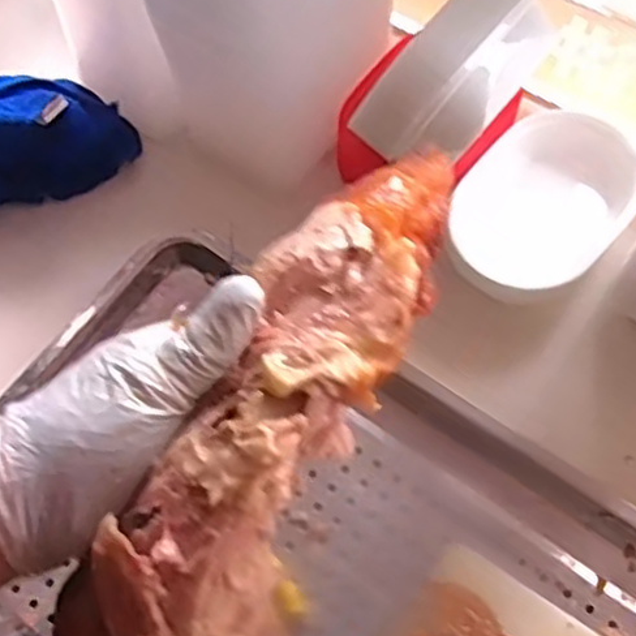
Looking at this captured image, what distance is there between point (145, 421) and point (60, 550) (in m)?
0.062

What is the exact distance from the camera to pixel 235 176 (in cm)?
72.4

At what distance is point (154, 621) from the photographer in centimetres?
29.9

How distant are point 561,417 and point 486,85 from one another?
0.258 metres

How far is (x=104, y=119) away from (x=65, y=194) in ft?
0.245

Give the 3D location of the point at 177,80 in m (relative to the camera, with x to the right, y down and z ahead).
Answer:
(-0.114, -0.194, 0.692)

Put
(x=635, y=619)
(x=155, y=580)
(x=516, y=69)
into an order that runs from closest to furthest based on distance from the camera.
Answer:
(x=155, y=580) < (x=635, y=619) < (x=516, y=69)

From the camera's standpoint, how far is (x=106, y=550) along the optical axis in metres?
0.303

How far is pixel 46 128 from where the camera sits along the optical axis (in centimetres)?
68.6

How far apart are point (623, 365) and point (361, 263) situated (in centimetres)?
39.0

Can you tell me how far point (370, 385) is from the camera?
1.020 feet

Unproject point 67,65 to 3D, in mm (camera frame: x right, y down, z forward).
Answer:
(-230, -231, 777)

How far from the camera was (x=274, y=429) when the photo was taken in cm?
27.8

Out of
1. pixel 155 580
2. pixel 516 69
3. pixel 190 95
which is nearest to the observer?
pixel 155 580

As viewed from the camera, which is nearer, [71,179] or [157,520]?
[157,520]

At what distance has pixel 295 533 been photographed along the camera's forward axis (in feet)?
1.863

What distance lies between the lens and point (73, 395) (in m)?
0.322

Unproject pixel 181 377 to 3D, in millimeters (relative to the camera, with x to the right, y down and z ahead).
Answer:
(-51, 22, 318)

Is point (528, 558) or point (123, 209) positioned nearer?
point (528, 558)

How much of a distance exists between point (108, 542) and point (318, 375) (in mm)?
96

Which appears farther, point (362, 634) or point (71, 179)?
point (71, 179)

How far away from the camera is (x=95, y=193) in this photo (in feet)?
2.413

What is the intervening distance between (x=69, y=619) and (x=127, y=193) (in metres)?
0.471
